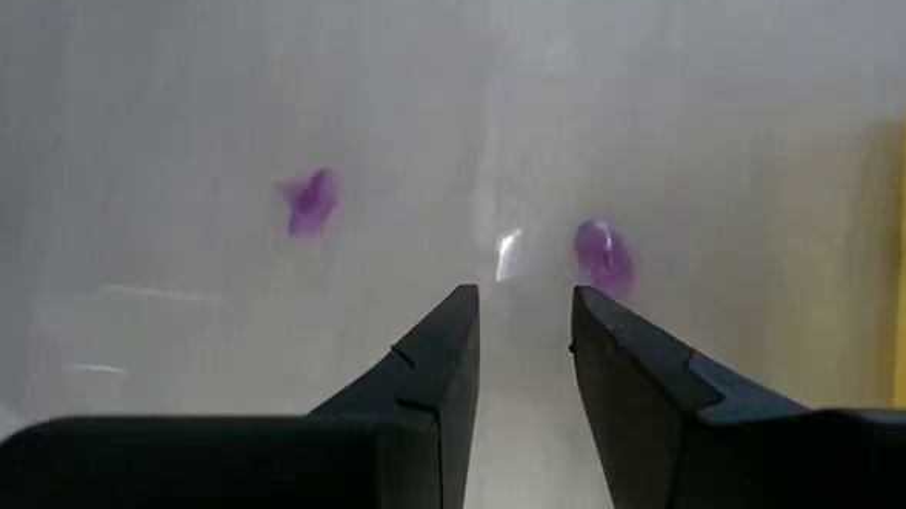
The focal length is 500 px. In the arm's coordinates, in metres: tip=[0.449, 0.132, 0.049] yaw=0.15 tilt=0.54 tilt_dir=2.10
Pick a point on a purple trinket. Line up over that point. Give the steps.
Purple trinket: at (605, 256)
Spot straight below the gripper: (554, 309)
Offset right in the picture ≈ 0.016 m
Offset up in the picture ≈ 0.016 m
Picture right, in the arm's axes = (cos(yaw), sin(yaw)) = (cos(0.15), sin(0.15)) = (0.989, 0.149)
Picture up, in the arm's axes = (-sin(yaw), cos(yaw)) = (-0.149, 0.989)
Move = offset right × picture right + offset up × picture up = 0.016 × (0.989, 0.149) + 0.016 × (-0.149, 0.989) = (0.013, 0.018) m
Goal = tip + move = (0.449, 0.132) + (0.013, 0.018) = (0.462, 0.150) m
Distance to move = √(0.013² + 0.018²) = 0.022 m
Lined up to begin with (within 0.02 m)? 0.022 ≥ 0.02, so no
